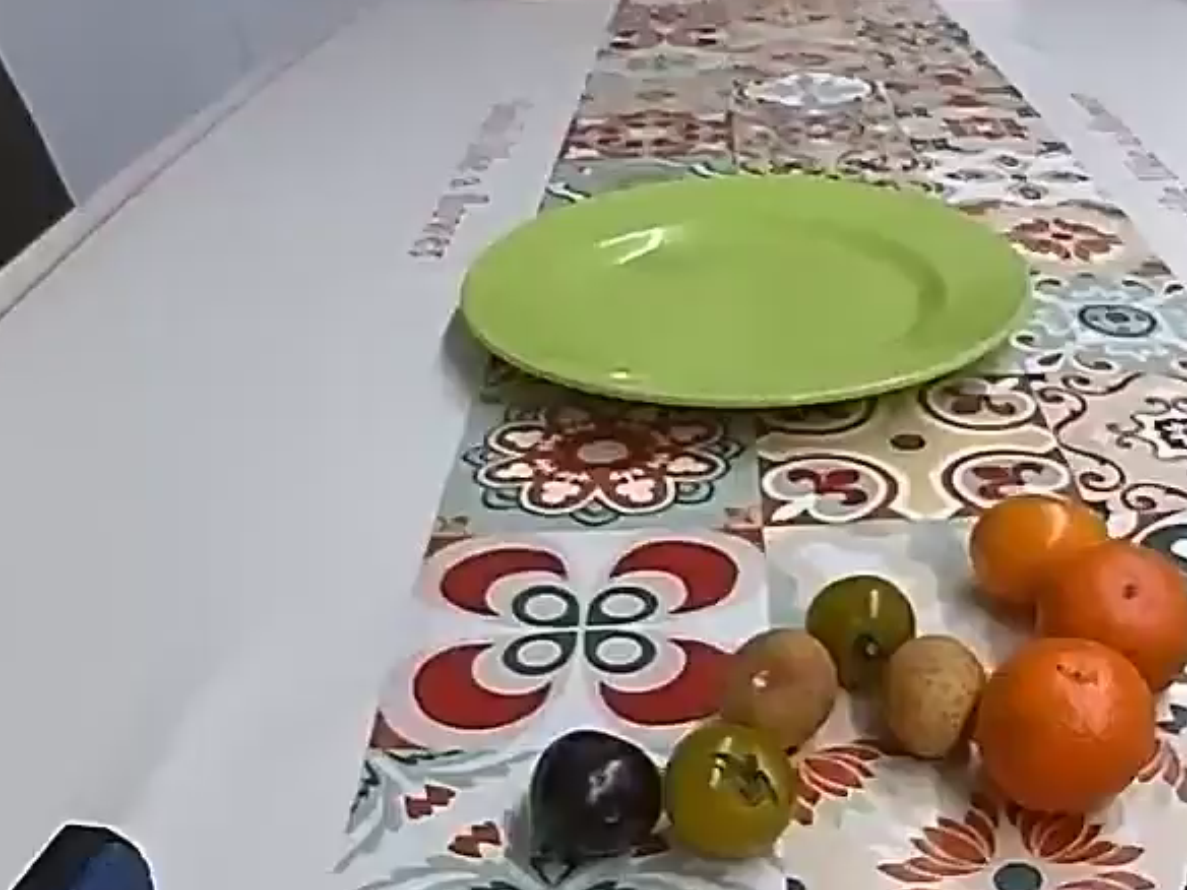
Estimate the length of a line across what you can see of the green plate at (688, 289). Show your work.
True size ~ 21.3 cm
Edges: (462, 291), (1025, 291)
Size in the image = 1025 - 462 = 563 px
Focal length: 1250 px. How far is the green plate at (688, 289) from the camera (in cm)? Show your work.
Depth = focal length * true size / size in the image = 1250 * 21.3 / 563 = 47.3 cm
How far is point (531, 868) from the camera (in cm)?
25.9
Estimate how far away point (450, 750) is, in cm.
29.1
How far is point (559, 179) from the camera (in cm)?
65.0
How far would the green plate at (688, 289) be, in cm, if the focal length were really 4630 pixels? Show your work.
Depth = focal length * true size / size in the image = 4630 * 21.3 / 563 = 175.2 cm
